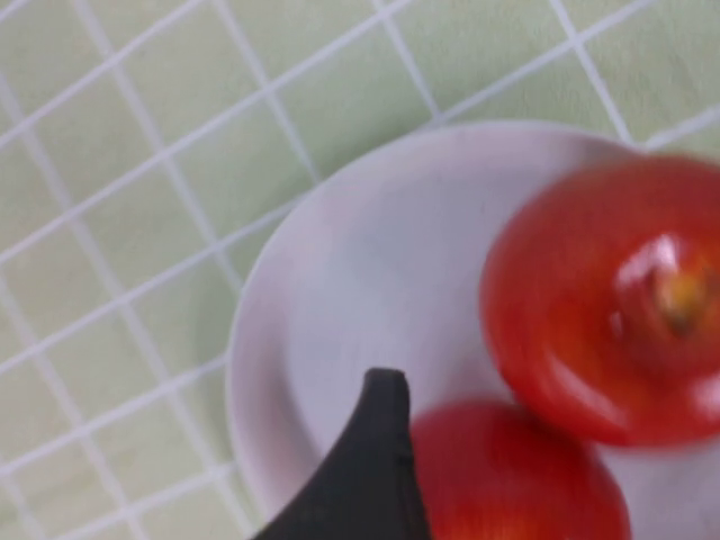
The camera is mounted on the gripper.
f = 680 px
What distance is the surface at (x=521, y=50) from the camera at? I need it in metres. Answer in a sentence. -> I'd say 0.231 metres.
Depth of the surface at (x=458, y=77) from the viewer? I need it in metres. Tell me briefly. -> Somewhere near 0.238 metres.
For this photo, is the surface at (x=378, y=487) or the surface at (x=596, y=129) closer to the camera? Answer in a sentence. -> The surface at (x=378, y=487) is nearer the lens.
Is it the surface at (x=680, y=182) or the plate near (x=338, y=281) that's farther from the camera? Answer in a sentence. -> It's the plate near (x=338, y=281).
How far apart, point to point, are the surface at (x=596, y=129) and the plate near (x=338, y=281)? I need it in metres. Tell me briefly. -> approx 0.105 metres
How far is the surface at (x=284, y=295) from me, looking through this camera? I need it in metres. Answer in a sentence. -> It's about 0.260 metres away.
Check whether the distance from the camera to the surface at (x=237, y=231) exceeds 0.7 metres. Yes or no? -> no
